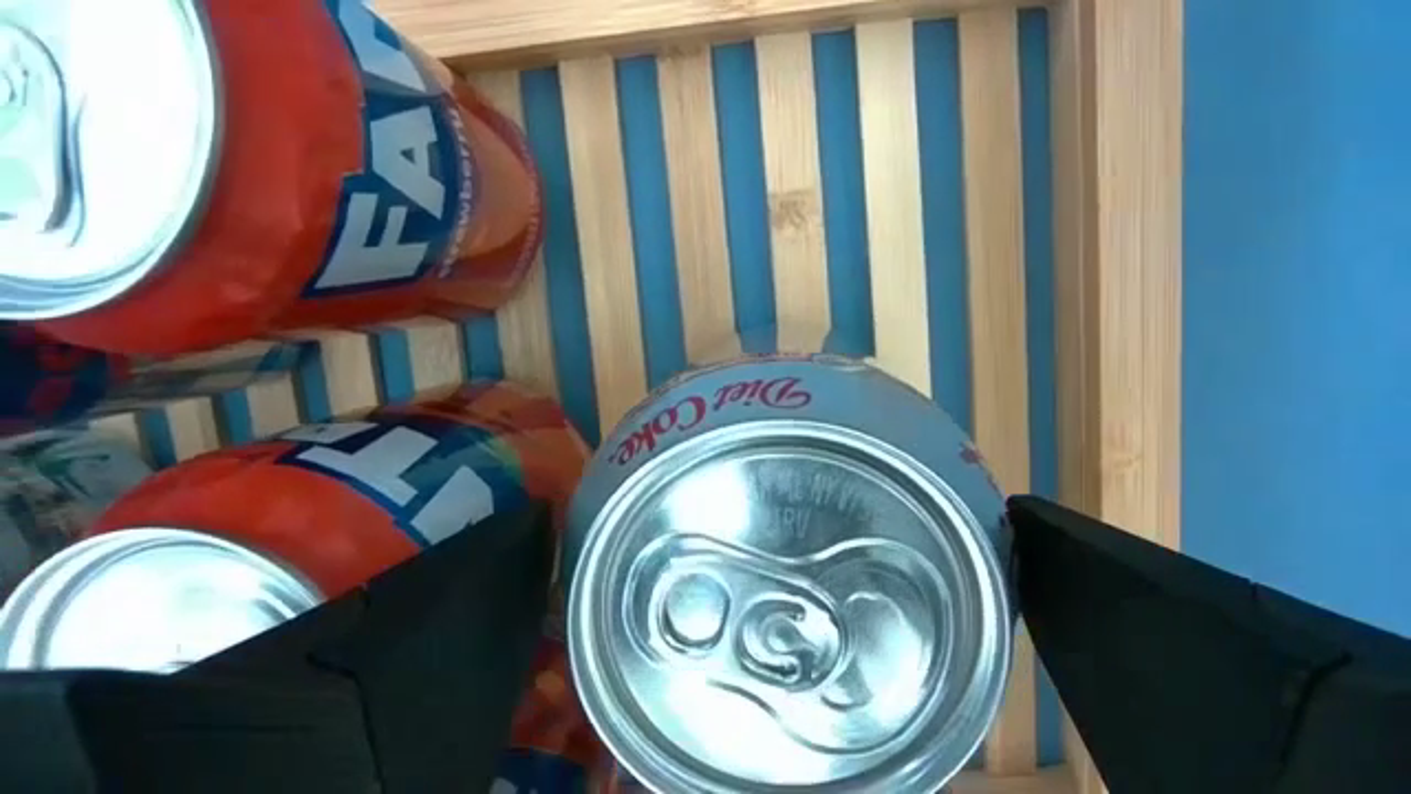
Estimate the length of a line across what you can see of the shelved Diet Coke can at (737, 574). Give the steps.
True size ≈ 5.8 cm
Endpoints: (563, 574), (1008, 574)
Size in pixels = 1008 − 563 = 445 px
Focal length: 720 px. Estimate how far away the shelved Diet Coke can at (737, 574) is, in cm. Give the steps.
Distance = focal length × true size ÷ size in pixels = 720 × 5.8 ÷ 445 = 9.4 cm
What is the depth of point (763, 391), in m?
0.098
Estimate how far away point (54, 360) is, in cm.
12.8
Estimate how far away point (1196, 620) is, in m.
0.068
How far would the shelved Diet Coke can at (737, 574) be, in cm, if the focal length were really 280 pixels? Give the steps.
Distance = focal length × true size ÷ size in pixels = 280 × 5.8 ÷ 445 = 3.6 cm
